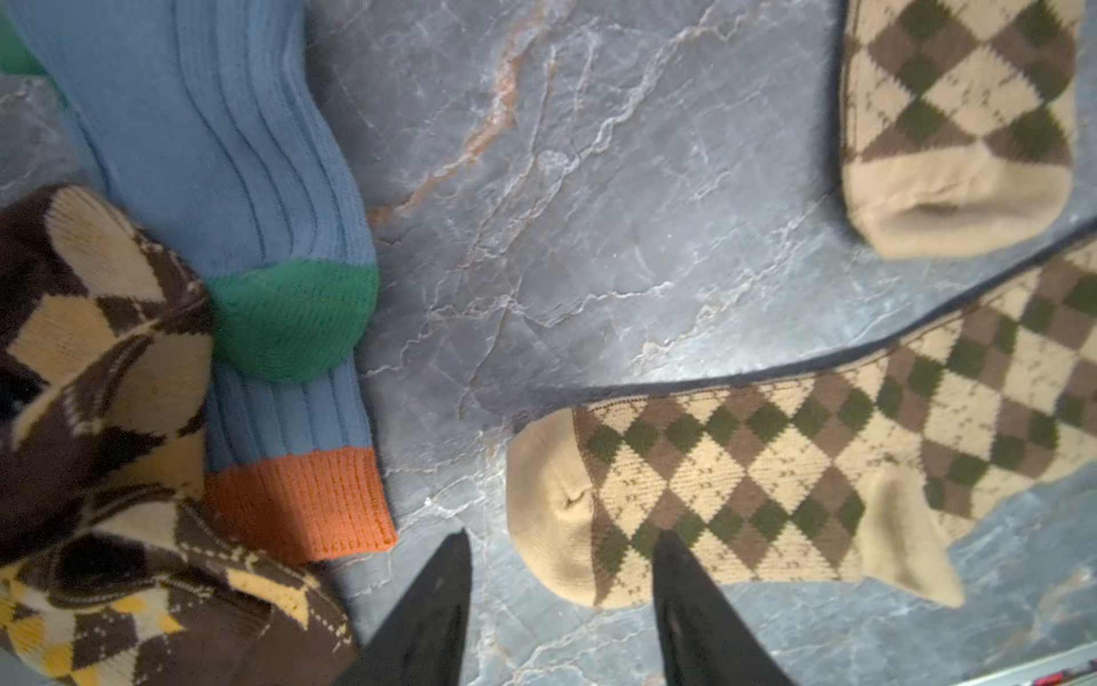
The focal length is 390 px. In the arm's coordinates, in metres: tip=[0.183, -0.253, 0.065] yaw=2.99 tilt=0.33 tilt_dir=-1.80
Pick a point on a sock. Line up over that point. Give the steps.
Sock: at (957, 77)
Spot straight below the gripper: (550, 467)
Offset right in the picture: about 0.133 m
Offset up in the picture: about 0.123 m
Picture right, in the arm's axes = (cos(yaw), sin(yaw)) = (cos(2.99), sin(2.99)) = (-0.989, 0.151)
Picture up, in the arm's axes = (-sin(yaw), cos(yaw)) = (-0.151, -0.989)
Move = offset right * picture right + offset up * picture up = 0.133 * (-0.989, 0.151) + 0.123 * (-0.151, -0.989) = (-0.150, -0.102) m
Target = tip + move = (0.183, -0.253) + (-0.150, -0.102) = (0.033, -0.355) m
Distance to move = sqrt((-0.150)^2 + (-0.102)^2) = 0.181 m
Lined up before the move (within 0.02 m)? 0.181 >= 0.02, so no
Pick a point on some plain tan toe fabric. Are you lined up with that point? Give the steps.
Plain tan toe fabric: at (550, 489)
Spot straight below the gripper: (550, 467)
Offset right in the picture: about 0.000 m
Offset up in the picture: about -0.008 m
Picture right, in the arm's axes = (cos(yaw), sin(yaw)) = (cos(2.99), sin(2.99)) = (-0.989, 0.151)
Picture up, in the arm's axes = (-sin(yaw), cos(yaw)) = (-0.151, -0.989)
Move = offset right * picture right + offset up * picture up = 0.000 * (-0.989, 0.151) + (-0.008) * (-0.151, -0.989) = (0.001, 0.008) m
Target = tip + move = (0.183, -0.253) + (0.001, 0.008) = (0.184, -0.245) m
Distance to move = sqrt(0.001^2 + 0.008^2) = 0.008 m
Lined up (within 0.02 m)? 0.008 < 0.02, so yes
